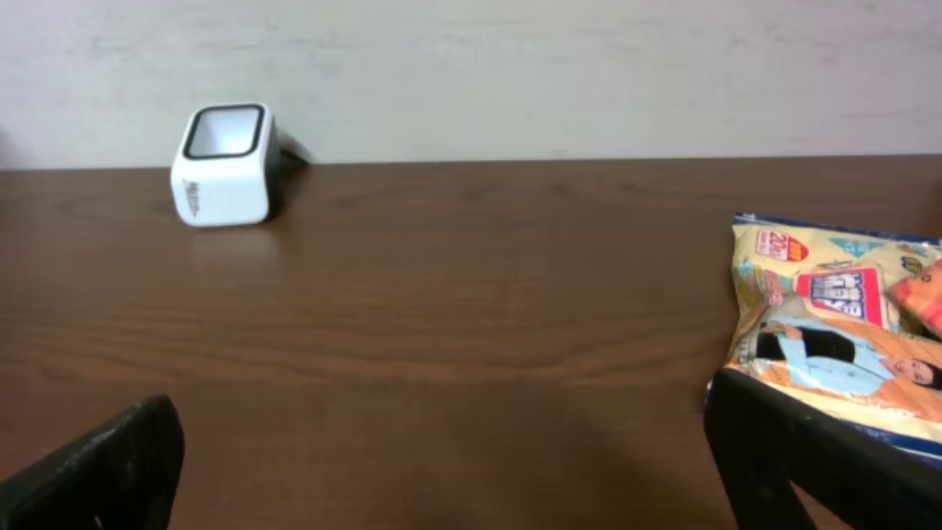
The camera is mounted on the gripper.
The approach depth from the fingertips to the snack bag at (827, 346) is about 15.2 cm.
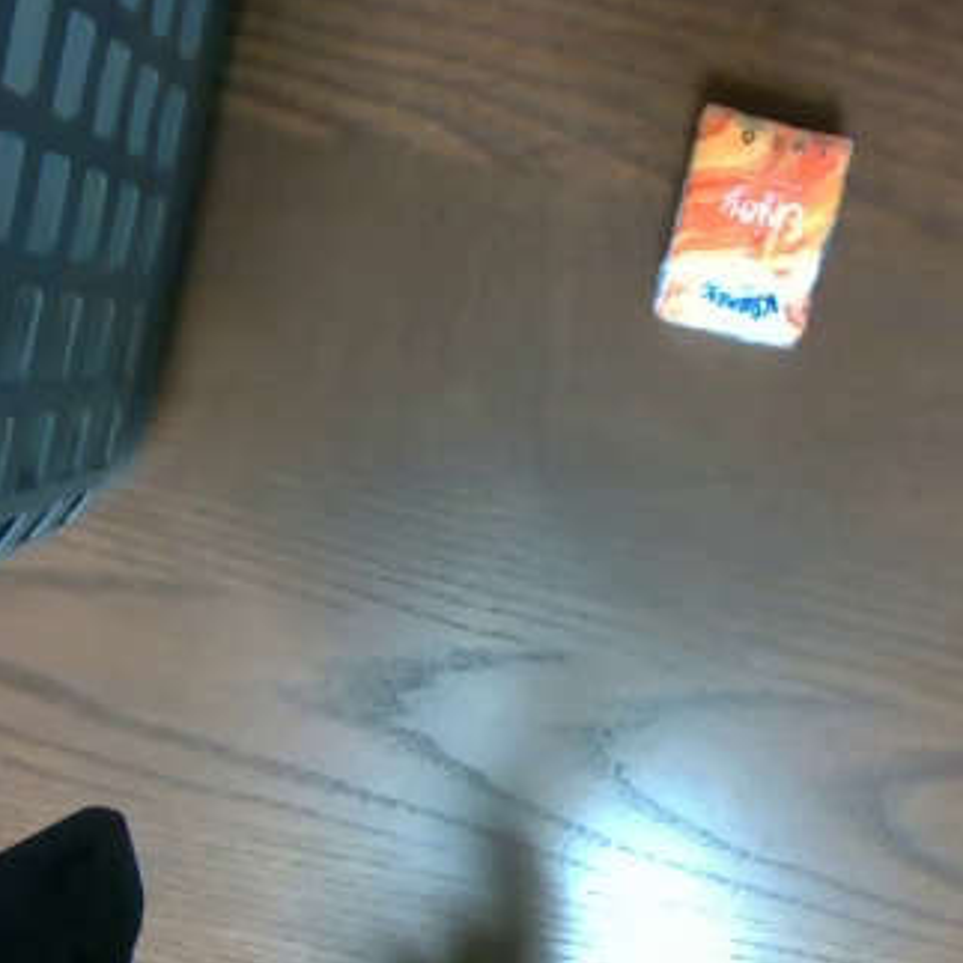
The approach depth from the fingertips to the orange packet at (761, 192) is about 28.0 cm.
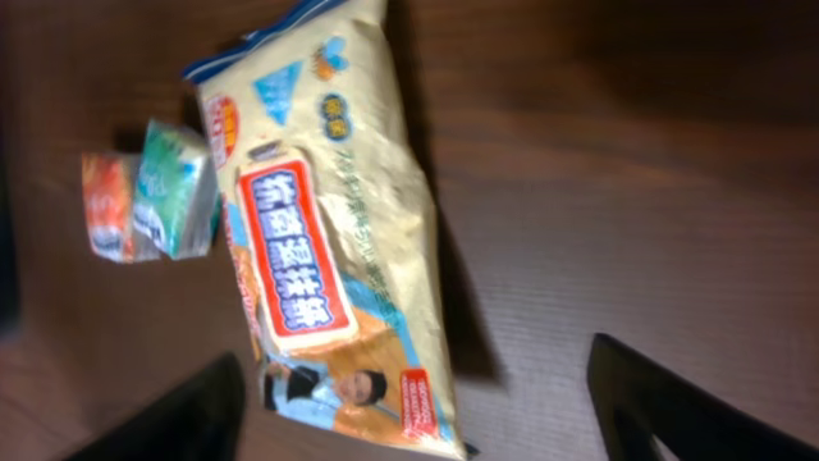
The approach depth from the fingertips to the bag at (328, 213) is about 11.0 cm.
